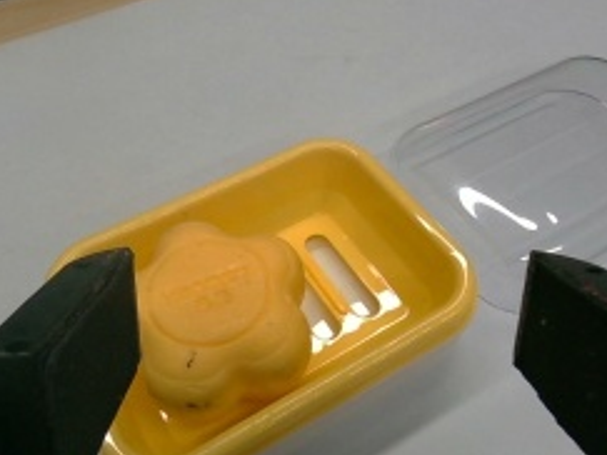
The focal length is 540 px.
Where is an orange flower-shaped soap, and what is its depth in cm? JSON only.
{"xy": [221, 283], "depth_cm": 16.5}
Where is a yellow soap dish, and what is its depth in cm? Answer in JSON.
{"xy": [390, 288], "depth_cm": 20.6}
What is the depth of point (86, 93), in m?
0.29
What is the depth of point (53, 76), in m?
0.30
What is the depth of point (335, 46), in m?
0.31
